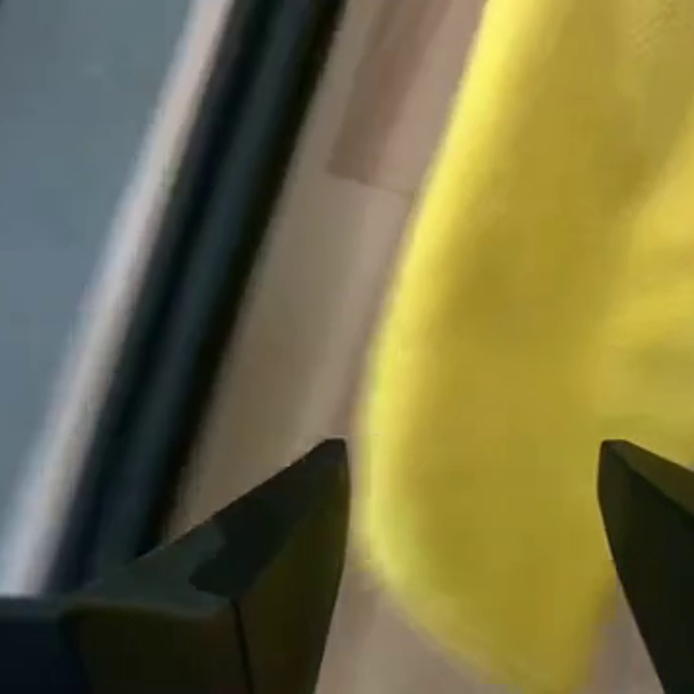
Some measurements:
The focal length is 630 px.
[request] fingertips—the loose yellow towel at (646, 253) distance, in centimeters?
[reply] approx 6.1 centimeters
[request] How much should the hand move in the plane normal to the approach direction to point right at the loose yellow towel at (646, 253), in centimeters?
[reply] 3.8 centimeters right; 3.0 centimeters up
